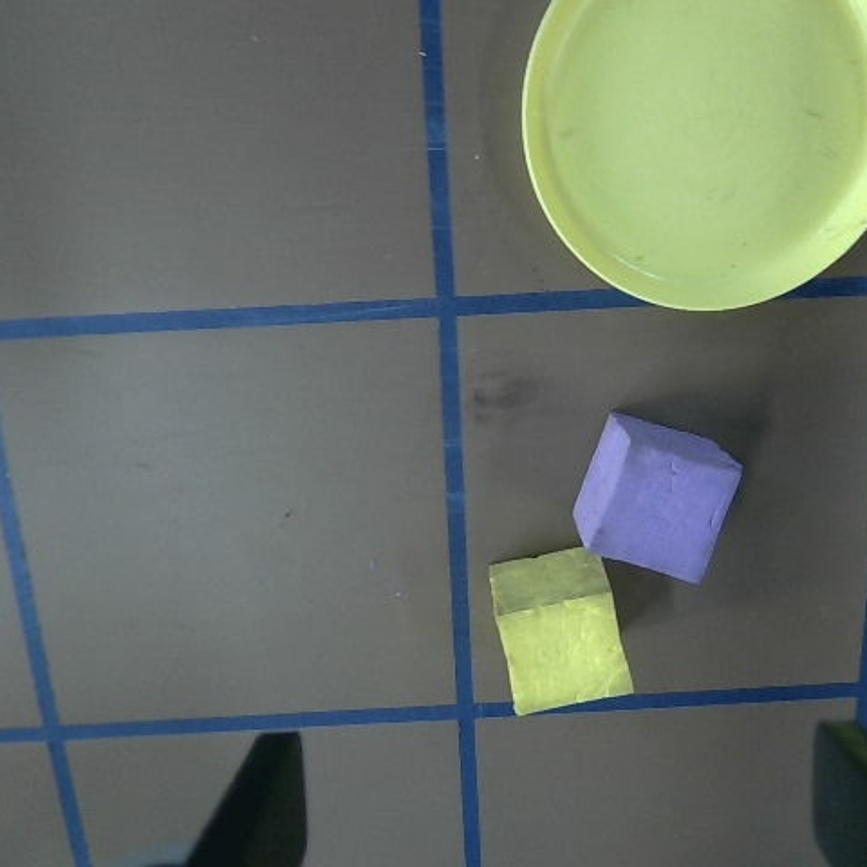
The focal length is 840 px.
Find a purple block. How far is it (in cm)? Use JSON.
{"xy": [660, 486], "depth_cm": 39.6}
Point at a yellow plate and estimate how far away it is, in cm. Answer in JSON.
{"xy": [716, 143], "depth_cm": 40.9}
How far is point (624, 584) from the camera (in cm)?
47.5
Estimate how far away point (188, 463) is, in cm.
44.9
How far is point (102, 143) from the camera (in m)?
0.40
